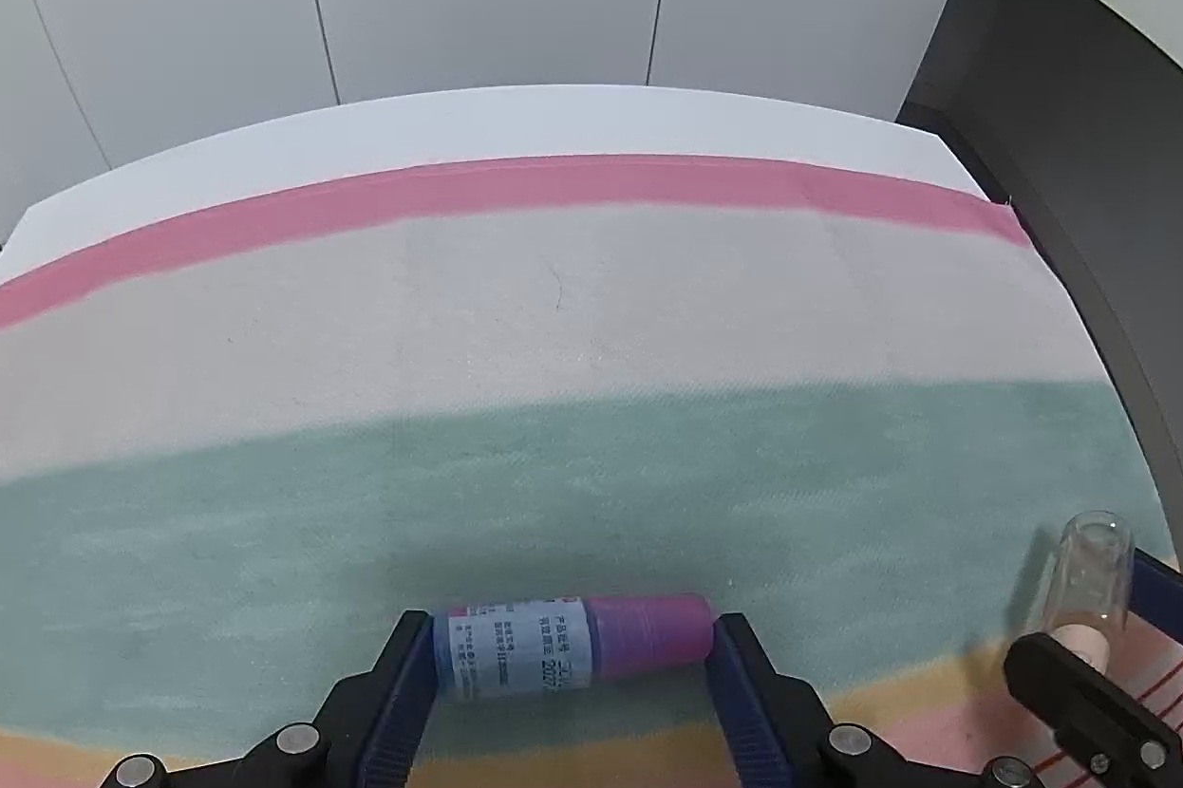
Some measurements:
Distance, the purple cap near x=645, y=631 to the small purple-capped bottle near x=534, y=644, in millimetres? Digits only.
23
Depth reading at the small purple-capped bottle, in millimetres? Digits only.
111
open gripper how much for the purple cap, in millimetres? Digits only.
15
